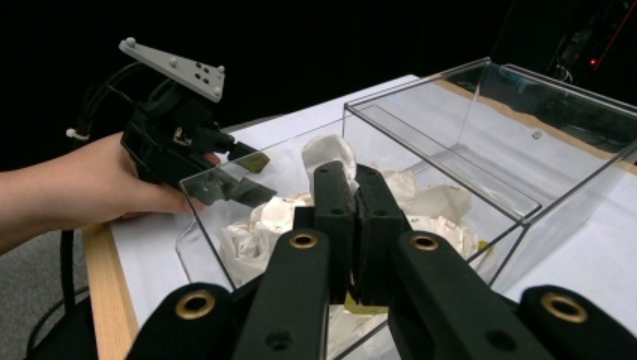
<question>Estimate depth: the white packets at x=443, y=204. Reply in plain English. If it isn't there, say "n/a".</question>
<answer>217 millimetres, roughly.</answer>
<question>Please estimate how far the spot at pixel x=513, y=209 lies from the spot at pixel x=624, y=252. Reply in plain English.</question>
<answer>It's about 208 millimetres.</answer>
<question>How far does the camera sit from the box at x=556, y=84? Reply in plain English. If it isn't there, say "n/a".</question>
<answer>That's 291 millimetres.</answer>
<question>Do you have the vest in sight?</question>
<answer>no</answer>
